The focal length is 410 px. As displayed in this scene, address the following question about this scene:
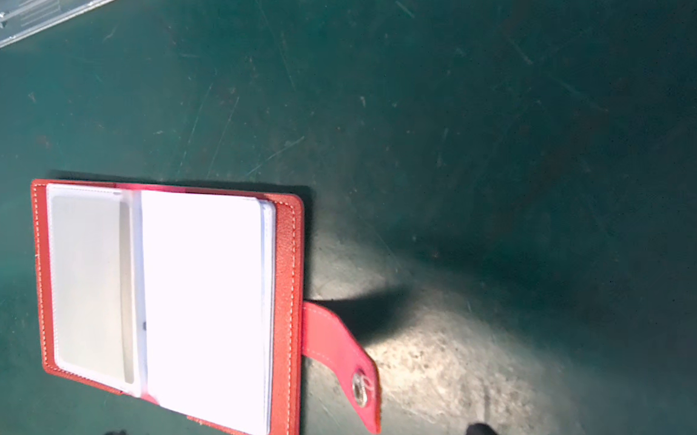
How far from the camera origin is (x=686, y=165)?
133 mm

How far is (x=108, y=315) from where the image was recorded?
0.618 ft

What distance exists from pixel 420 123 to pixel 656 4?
0.07 m

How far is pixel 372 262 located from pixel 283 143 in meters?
0.06

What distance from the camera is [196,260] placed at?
17.1 cm

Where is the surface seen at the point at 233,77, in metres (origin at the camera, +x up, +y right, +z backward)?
(0.055, -0.049, -0.168)

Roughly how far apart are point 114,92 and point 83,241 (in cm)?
7.2

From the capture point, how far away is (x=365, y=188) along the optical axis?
0.516 feet

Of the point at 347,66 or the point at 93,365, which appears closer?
the point at 347,66

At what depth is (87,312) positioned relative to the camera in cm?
19.3

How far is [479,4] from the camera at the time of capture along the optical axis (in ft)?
0.47

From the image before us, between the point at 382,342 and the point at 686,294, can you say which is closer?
the point at 686,294

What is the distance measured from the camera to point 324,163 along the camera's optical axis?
160 mm

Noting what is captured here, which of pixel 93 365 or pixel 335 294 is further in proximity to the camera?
pixel 93 365

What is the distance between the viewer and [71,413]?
8.40 inches

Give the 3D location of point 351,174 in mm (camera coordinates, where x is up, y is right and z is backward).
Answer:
(15, 0, -158)

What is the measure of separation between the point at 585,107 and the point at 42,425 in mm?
314
